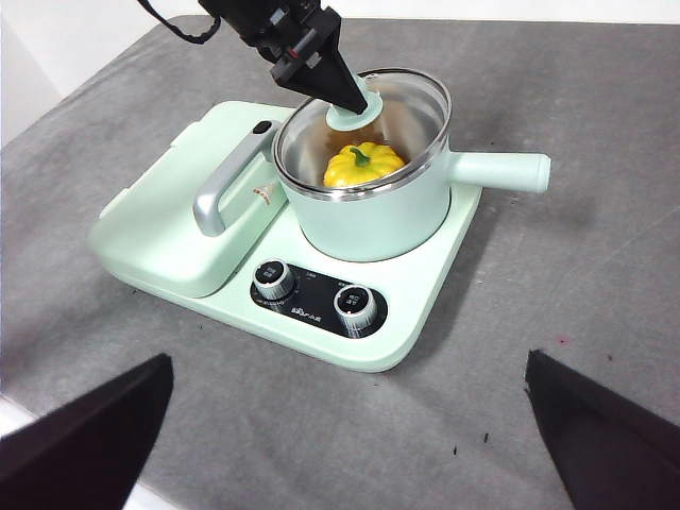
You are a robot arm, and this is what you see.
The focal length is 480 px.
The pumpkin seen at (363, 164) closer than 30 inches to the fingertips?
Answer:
yes
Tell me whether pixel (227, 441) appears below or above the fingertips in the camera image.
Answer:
below
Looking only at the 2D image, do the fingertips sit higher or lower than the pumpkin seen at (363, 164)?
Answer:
lower
